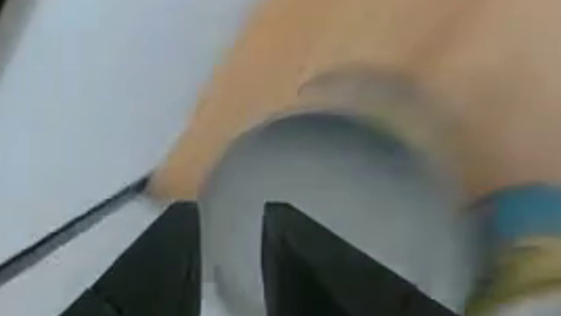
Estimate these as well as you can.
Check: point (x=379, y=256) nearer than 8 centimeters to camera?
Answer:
no
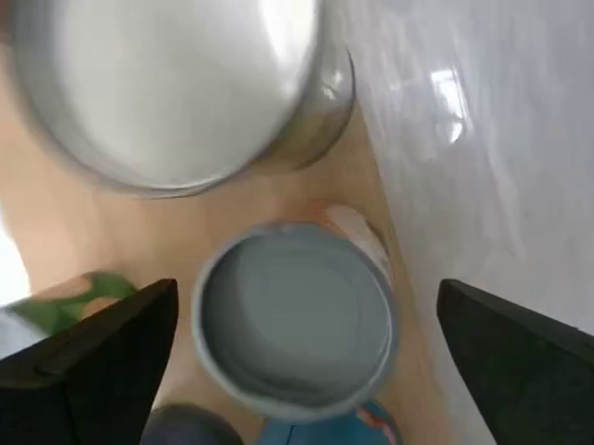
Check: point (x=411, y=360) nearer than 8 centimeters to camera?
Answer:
no
